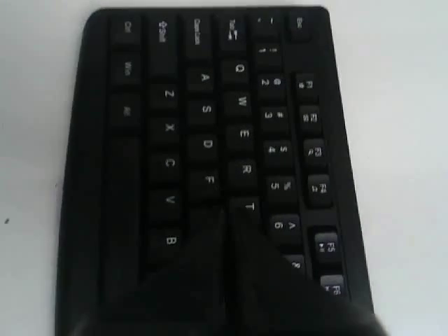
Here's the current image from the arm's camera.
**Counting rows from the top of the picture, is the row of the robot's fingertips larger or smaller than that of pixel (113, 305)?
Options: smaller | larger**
smaller

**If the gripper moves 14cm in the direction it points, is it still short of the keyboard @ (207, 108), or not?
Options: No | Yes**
No

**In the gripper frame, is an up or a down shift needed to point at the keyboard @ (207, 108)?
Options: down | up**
up

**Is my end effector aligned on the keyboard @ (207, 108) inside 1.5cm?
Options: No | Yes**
No

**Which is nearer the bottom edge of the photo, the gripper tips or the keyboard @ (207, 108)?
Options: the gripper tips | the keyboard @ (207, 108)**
the gripper tips

